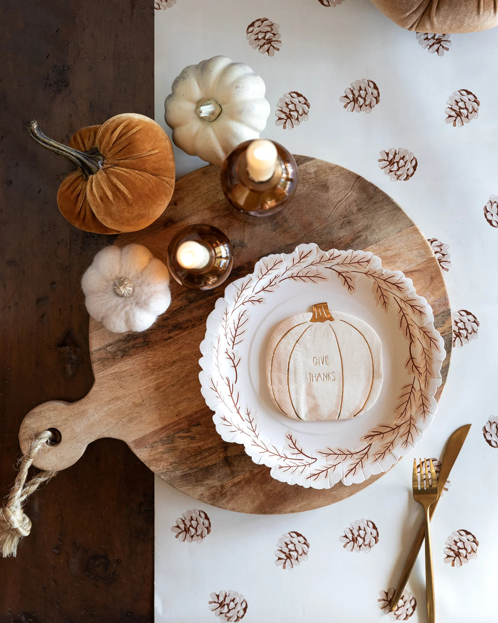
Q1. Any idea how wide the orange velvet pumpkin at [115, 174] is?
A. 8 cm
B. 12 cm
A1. B. 12 cm

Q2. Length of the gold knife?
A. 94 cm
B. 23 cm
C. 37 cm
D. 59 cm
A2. B. 23 cm

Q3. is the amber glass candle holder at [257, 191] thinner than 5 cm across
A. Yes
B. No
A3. B. No

